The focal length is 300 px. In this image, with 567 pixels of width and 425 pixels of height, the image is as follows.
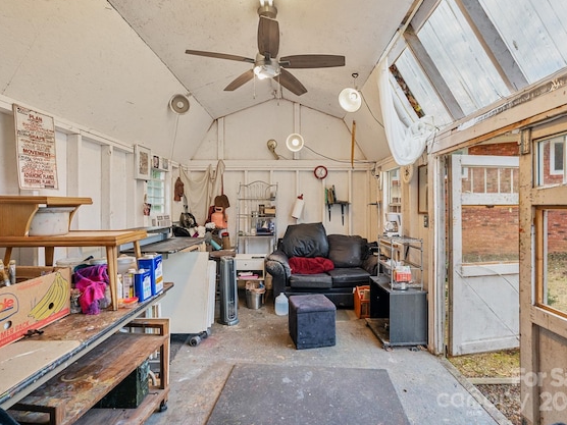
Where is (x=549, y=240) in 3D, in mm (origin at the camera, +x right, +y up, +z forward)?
(1567, -163, 1720)

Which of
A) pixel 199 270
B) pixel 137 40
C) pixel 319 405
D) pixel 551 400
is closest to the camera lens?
pixel 551 400

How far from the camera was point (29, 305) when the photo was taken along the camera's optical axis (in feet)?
4.15

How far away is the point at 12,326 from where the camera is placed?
46.6 inches

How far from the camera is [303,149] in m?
5.15

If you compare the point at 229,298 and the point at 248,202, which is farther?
the point at 248,202

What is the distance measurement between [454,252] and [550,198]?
1.30m

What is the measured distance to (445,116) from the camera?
2739mm

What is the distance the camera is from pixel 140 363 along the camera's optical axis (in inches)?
63.7

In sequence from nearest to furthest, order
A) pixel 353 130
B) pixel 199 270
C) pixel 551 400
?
pixel 551 400 < pixel 199 270 < pixel 353 130

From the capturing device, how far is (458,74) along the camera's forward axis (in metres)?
2.31

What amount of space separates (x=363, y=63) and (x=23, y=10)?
8.47ft

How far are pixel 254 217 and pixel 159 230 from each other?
198cm

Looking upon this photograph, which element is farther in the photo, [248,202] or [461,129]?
[248,202]

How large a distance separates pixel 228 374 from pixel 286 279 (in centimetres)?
167

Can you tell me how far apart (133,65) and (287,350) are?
2979 mm

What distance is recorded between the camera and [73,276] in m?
1.65

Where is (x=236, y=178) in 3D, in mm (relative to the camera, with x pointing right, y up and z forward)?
(-816, 581, 5174)

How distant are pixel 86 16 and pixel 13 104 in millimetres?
725

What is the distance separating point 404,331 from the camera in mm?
2913

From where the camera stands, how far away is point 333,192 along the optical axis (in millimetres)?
5048

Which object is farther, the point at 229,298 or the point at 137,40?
the point at 229,298

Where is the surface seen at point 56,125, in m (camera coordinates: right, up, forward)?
(-1.69, 0.65, 2.26)
